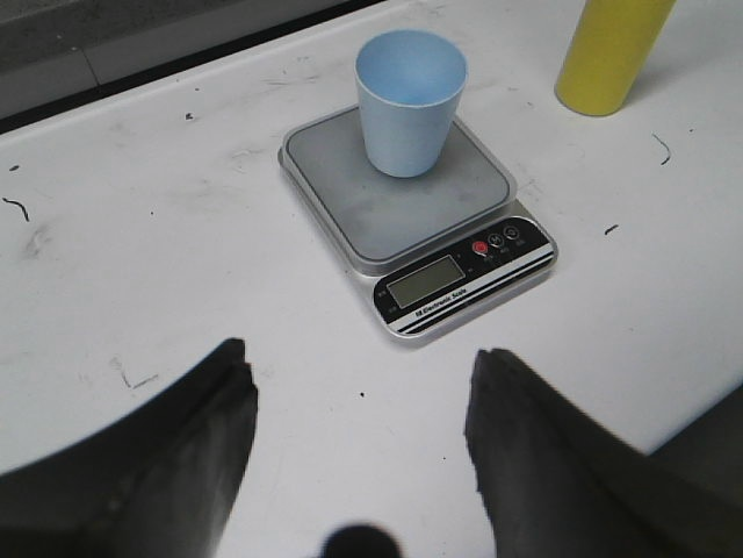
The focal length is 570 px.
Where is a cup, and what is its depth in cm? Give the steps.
Position in the image: (411, 72)
Edge pixels: (410, 29), (410, 176)
Size in pixels = 176 - 29 = 147 px
Actual size ≈ 10.1 cm
Depth = focal length × actual size / size in pixels = 570 × 10.1 / 147 = 39.2 cm
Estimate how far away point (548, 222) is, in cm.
45.8
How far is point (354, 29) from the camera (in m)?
0.588
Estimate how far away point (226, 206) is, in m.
0.459
